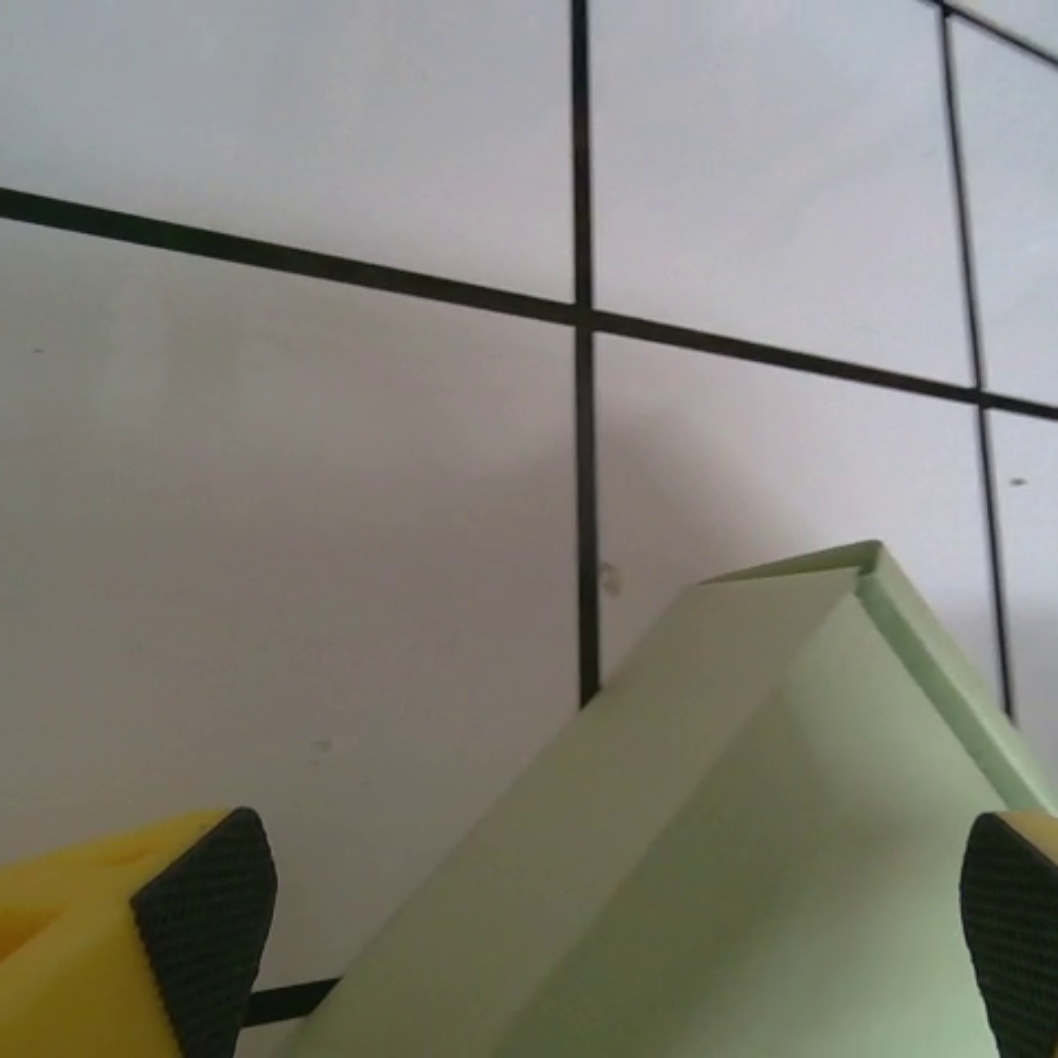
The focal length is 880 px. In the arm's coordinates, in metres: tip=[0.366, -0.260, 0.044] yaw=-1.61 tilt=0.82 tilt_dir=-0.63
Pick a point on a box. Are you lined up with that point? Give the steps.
Box: at (785, 752)
Going straight down, the gripper lands at: (576, 840)
Offset right in the image ≈ 0.021 m
Offset up in the image ≈ 0.011 m
Image right, in the arm's axes = (cos(yaw), sin(yaw)) = (cos(-1.61), sin(-1.61)) = (-0.039, -0.999)
Image up, in the arm's axes = (-sin(yaw), cos(yaw)) = (0.999, -0.039)
Move = offset right × image right + offset up × image up = 0.021 × (-0.039, -0.999) + 0.011 × (0.999, -0.039) = (0.010, -0.021) m
New position = tip + move = (0.366, -0.260) + (0.010, -0.021) = (0.376, -0.281) m
Length of the move = √(0.010² + (-0.021)²) = 0.023 m
Lined up (within 0.02 m)? 0.023 ≥ 0.02, so no
